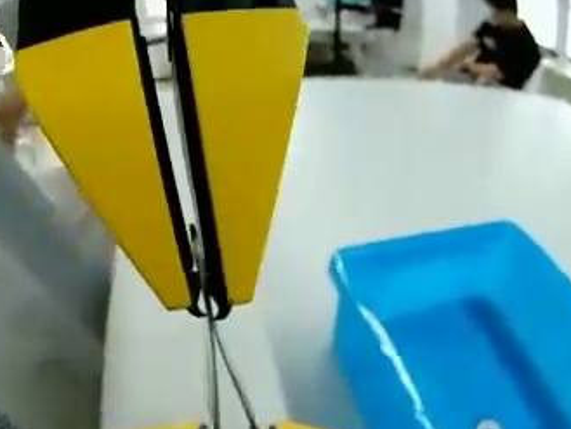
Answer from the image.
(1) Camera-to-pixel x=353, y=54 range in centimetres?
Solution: ~205.7 cm
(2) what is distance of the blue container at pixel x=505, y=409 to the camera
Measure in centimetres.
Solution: ~14.3 cm
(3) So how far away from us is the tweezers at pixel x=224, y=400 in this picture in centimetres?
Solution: ~15.4 cm
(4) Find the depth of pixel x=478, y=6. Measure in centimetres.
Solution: ~287.9 cm
